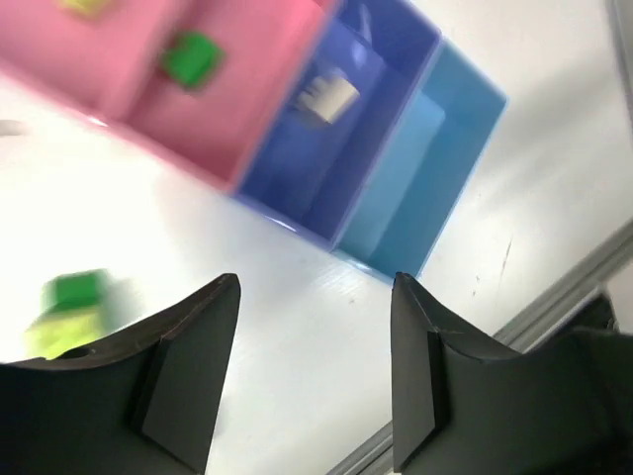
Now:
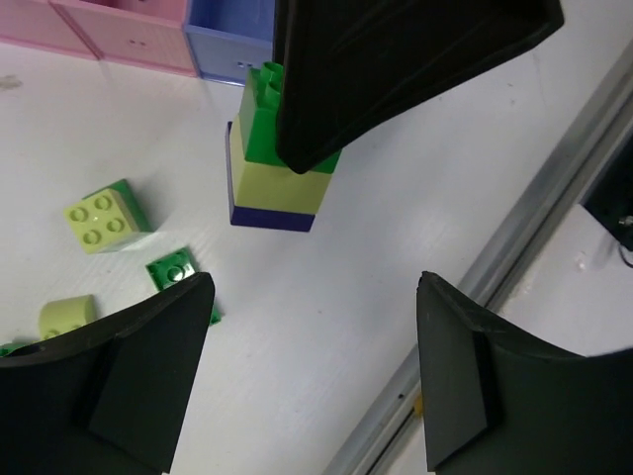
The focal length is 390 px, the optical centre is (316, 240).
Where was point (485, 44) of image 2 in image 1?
moved
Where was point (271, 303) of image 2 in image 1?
hidden
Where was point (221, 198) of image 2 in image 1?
hidden
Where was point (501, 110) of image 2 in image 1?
[463, 297]
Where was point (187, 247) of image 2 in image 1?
hidden
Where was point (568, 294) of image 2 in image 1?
hidden
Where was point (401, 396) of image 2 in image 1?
out of view
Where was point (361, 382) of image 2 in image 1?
out of view
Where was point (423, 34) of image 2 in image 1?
out of view
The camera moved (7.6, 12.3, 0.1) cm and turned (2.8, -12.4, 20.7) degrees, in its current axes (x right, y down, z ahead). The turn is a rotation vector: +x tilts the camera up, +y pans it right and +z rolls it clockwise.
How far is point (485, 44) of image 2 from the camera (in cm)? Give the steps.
Match in image 1: it moved, so can't triangulate
Depth ≈ 9.8 cm
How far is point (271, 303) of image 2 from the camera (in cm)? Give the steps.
Match in image 1: hidden, so can't triangulate
Depth ≈ 31.8 cm
